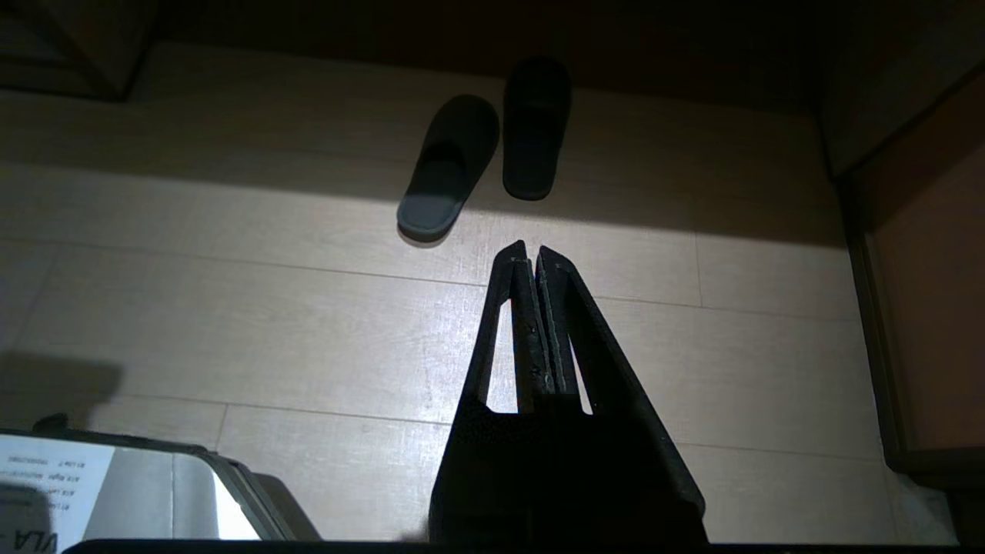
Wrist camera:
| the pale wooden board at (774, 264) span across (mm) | 244 |
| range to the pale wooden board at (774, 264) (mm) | 754 |
